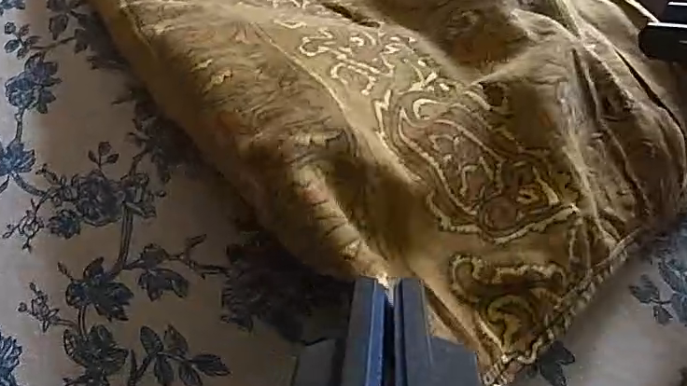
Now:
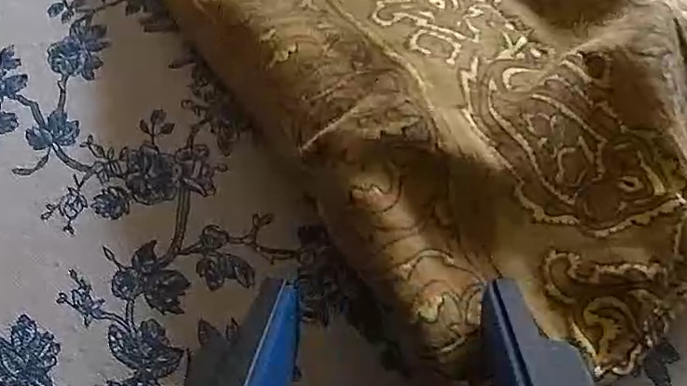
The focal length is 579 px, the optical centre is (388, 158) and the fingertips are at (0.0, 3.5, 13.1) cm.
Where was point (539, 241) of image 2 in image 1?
[446, 246]
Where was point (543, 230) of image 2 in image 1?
[449, 237]
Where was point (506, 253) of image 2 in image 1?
[418, 254]
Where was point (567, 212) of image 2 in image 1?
[470, 222]
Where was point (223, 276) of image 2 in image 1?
[162, 288]
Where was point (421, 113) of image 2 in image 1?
[342, 128]
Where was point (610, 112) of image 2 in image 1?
[508, 135]
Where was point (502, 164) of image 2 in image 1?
[412, 176]
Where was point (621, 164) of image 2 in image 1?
[518, 179]
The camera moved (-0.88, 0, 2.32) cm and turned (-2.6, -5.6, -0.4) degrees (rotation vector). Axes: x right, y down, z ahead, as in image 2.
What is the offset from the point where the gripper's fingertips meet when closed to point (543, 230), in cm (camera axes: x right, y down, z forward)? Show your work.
In image 1: (449, 237)
Lens distortion: too large to triangulate
Estimated depth ≈ 14.4 cm
Right of the camera ≈ 4.0 cm
Down from the camera ≈ 1.9 cm
Offset = (right, down, depth) - fingertips = (4.0, 1.9, 14.4) - (0.0, 3.5, 13.1) = (4.0, -1.6, 1.3) cm
Between the fingers? no
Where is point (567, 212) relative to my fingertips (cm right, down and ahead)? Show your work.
In image 1: (470, 222)
Lens distortion: too large to triangulate
Estimated depth ≈ 14.8 cm
Right of the camera ≈ 4.8 cm
Down from the camera ≈ 1.4 cm
Offset = (right, down, depth) - fingertips = (4.8, 1.4, 14.8) - (0.0, 3.5, 13.1) = (4.8, -2.1, 1.7) cm
Between the fingers? no
